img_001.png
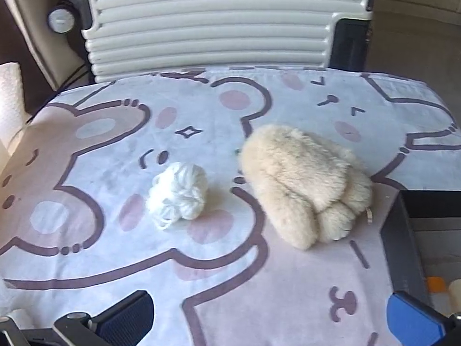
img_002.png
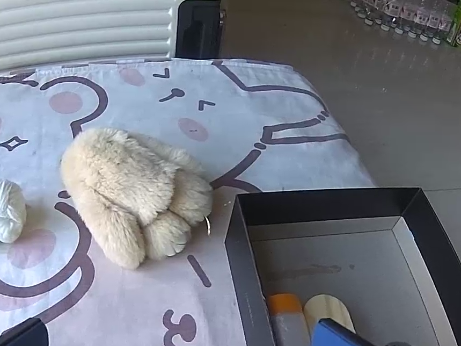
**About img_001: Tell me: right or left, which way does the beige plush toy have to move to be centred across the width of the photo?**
left

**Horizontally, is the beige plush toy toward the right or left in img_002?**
left

